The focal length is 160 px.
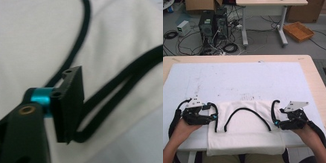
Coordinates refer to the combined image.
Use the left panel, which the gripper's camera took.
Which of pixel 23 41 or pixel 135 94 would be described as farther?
pixel 23 41

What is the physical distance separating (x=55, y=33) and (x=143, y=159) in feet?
0.471

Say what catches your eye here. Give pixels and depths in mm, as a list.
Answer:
- doubled black strap (161, 53): 146 mm
- cloth (10, 45): 176 mm

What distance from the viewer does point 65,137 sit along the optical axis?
0.076 metres

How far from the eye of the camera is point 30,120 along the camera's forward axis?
0.215 ft

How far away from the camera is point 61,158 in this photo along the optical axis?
0.124m

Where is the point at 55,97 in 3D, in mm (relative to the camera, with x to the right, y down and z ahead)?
(-11, 7, 74)

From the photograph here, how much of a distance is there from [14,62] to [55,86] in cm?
4.9

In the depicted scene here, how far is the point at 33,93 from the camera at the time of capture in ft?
0.275

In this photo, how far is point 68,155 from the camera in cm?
12.4

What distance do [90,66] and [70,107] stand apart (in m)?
0.078

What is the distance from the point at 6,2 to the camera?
0.205m

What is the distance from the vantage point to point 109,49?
0.520 feet

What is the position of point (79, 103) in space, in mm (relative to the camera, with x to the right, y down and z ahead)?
(-1, 13, 95)

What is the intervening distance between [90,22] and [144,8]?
66mm

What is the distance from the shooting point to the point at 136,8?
0.583 feet

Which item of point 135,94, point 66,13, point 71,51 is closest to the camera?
point 135,94

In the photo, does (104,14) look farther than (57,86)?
Yes
